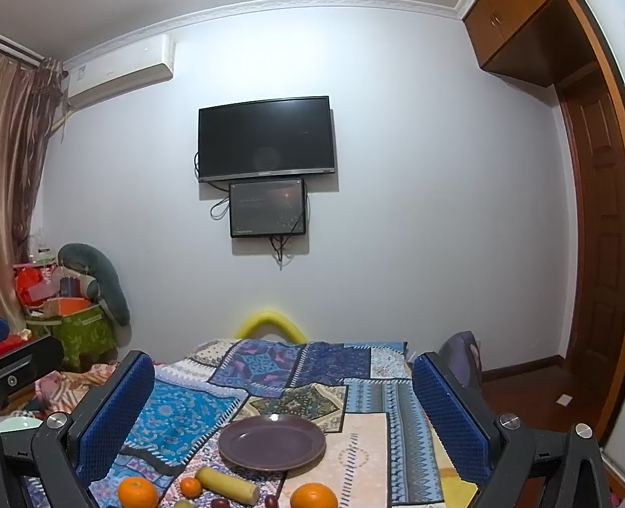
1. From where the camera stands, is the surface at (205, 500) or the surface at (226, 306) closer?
The surface at (205, 500)
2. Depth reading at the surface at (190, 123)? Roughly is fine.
5 feet
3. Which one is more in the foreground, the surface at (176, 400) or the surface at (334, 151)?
The surface at (176, 400)
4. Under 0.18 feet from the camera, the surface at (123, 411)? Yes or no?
No
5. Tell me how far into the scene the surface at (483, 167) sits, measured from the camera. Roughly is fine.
5 feet
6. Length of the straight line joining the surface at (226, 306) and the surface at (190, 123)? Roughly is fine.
4 feet
